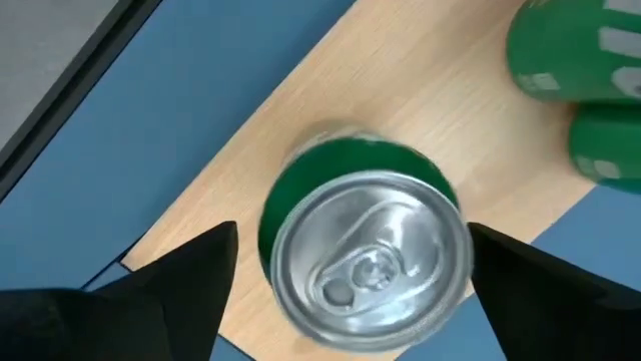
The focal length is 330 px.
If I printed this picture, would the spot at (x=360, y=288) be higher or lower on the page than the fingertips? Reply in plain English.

In the picture, the spot at (x=360, y=288) appears lower than the fingertips.

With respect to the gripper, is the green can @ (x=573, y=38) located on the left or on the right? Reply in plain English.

From what I can see, right.

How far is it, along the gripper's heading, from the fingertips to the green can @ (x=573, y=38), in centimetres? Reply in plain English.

Estimated 5.2 cm.

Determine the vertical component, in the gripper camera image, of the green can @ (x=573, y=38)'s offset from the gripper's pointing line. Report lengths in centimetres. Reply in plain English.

Moving 6.5 cm up aligns it.

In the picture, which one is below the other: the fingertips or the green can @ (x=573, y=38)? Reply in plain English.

The fingertips appear below the green can @ (x=573, y=38) in the picture.

